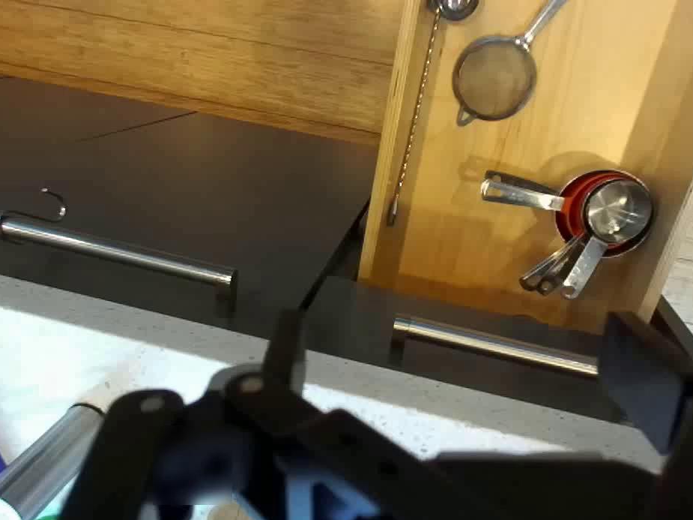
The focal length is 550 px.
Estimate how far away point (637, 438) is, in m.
0.314
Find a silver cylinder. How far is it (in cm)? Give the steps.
Location: (36, 475)
Edges: (22, 453), (58, 491)
Size in pixels = sqrt((58 - 22)^2 + (491 - 453)^2) = 52 px
Physical size ≈ 3.0 cm
Depth = focal length * physical size / size in pixels = 550 * 3.0 / 52 = 31.7 cm
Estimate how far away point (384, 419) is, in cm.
31.6
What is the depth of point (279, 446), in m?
0.097
